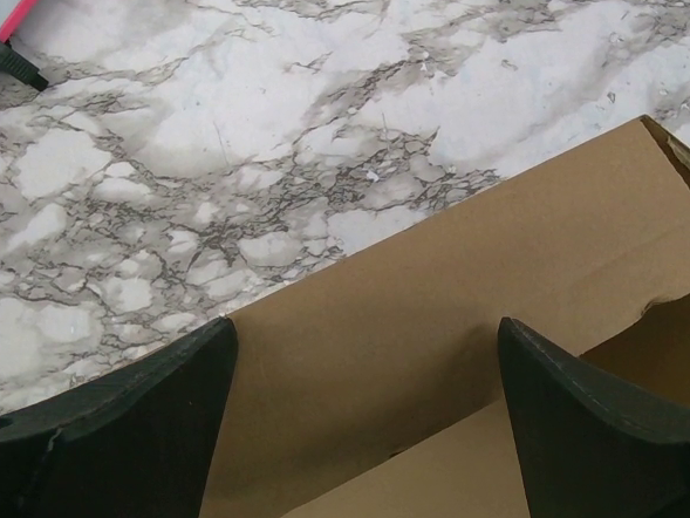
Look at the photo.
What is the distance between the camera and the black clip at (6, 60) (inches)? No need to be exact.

12 inches

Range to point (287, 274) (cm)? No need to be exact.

34 centimetres

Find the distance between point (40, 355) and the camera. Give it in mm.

330 millimetres

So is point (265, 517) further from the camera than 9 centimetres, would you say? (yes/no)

yes

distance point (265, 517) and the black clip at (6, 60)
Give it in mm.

311 millimetres

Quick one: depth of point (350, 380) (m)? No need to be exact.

0.15 metres

